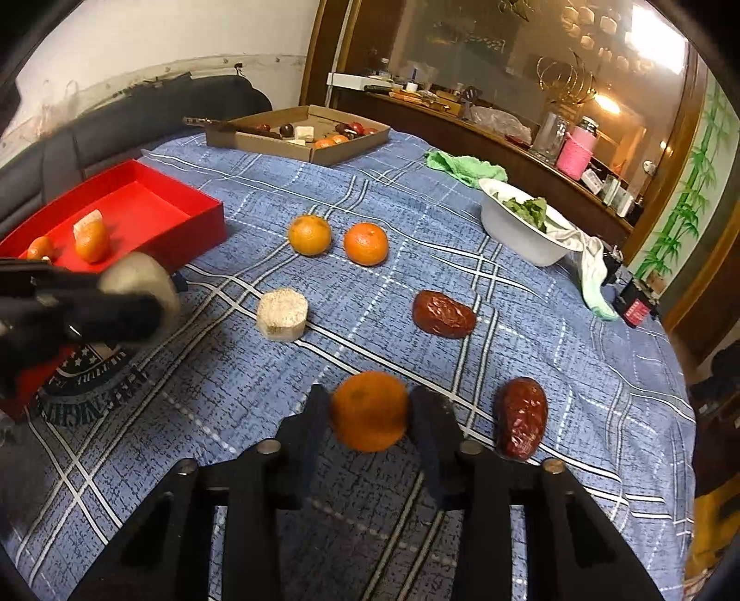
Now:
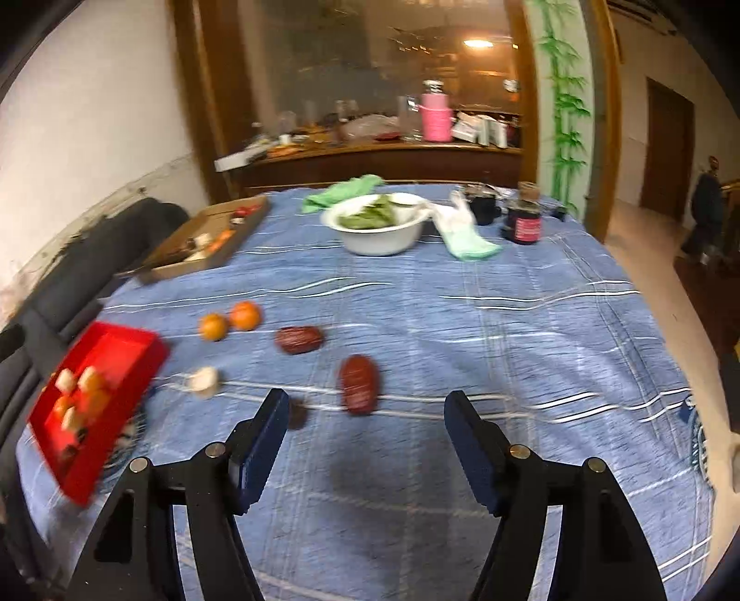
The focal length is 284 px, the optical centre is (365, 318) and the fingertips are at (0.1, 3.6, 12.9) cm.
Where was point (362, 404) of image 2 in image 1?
[527, 450]
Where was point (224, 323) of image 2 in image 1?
[329, 238]
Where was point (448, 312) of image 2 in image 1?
[596, 368]
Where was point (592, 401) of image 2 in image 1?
[661, 506]
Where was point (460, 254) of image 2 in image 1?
[593, 305]
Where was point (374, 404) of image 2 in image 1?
[533, 452]
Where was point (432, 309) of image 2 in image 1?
[582, 355]
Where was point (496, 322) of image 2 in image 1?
[626, 399]
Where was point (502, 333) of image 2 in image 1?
[625, 412]
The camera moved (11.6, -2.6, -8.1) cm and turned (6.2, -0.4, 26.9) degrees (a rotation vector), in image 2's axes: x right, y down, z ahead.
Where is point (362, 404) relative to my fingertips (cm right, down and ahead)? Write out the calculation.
Same point in image 1: (527, 450)
Lens distortion: too large to triangulate
Estimated depth ~ 19.6 cm
Right of the camera ~ -0.2 cm
Down from the camera ~ 6.1 cm
Offset = (right, down, depth) - fingertips = (-0.2, 6.1, 19.6) - (0.1, 3.6, 12.9) = (-0.3, 2.5, 6.7) cm
If I closed now, would that point be between the fingertips? no
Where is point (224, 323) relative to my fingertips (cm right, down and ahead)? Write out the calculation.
Same point in image 1: (329, 238)
Lens distortion: too large to triangulate
Estimated depth ~ 29.5 cm
Right of the camera ~ -16.1 cm
Down from the camera ~ 0.5 cm
Offset = (right, down, depth) - fingertips = (-16.1, 0.5, 29.5) - (0.1, 3.6, 12.9) = (-16.2, -3.1, 16.6) cm
If I closed now, would that point be between the fingertips? no
